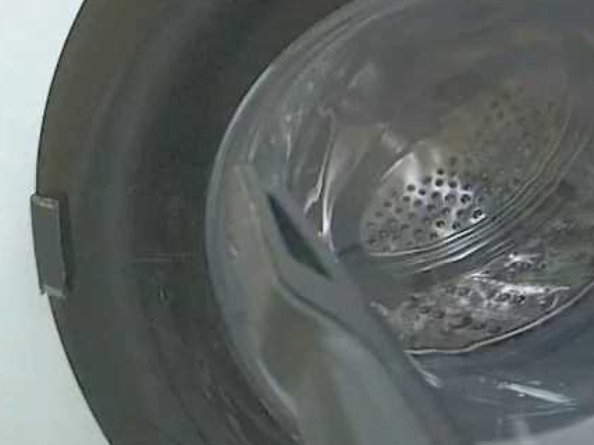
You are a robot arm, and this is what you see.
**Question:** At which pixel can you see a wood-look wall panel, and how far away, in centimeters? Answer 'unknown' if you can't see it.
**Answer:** unknown

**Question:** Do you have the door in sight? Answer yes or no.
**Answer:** yes

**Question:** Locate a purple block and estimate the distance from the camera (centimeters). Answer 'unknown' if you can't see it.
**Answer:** unknown

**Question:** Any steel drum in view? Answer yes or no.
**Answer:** yes

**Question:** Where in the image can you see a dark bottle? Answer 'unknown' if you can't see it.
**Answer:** unknown

